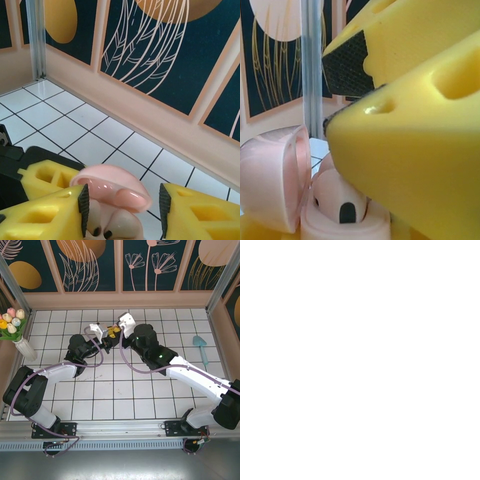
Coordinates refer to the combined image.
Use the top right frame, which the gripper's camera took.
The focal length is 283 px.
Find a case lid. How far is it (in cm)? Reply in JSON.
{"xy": [268, 179], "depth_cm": 6.1}
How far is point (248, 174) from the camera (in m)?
0.06
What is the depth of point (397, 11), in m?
0.08
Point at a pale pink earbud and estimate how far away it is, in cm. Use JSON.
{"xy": [340, 199], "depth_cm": 6.1}
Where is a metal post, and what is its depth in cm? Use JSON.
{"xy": [310, 33], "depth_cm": 77.6}
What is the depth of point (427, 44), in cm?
8.8
